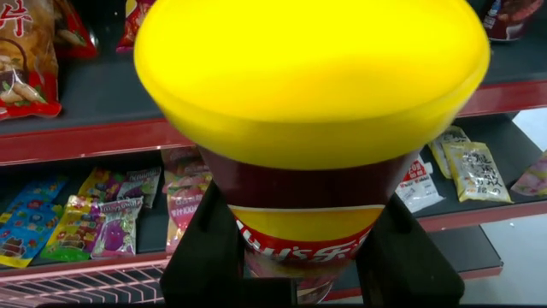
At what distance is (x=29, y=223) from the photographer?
2.397 ft

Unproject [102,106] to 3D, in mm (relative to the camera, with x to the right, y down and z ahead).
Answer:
(-222, -70, 359)

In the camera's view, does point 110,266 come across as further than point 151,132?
Yes

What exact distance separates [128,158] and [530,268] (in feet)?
4.941

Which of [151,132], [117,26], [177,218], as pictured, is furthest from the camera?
[177,218]

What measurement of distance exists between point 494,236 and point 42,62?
1507 mm

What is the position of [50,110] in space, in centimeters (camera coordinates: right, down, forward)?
(-28.1, -6.2, 34.8)

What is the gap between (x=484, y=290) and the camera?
1028mm

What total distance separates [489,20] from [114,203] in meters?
0.841

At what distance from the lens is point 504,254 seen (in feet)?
3.601

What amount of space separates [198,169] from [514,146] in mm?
938

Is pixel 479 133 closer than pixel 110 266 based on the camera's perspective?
No

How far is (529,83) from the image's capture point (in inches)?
14.19

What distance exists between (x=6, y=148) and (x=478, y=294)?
1.376 meters

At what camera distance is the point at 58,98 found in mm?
377

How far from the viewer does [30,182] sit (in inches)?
31.26

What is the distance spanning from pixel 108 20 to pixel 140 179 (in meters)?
0.424

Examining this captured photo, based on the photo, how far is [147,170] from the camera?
2.656 ft

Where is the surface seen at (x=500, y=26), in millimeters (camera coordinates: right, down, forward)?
(329, -194, 401)

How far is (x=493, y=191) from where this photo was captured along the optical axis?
72.8cm

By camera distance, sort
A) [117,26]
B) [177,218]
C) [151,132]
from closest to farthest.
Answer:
[151,132] → [117,26] → [177,218]

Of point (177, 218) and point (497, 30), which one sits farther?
point (177, 218)

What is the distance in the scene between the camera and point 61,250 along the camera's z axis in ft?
2.213
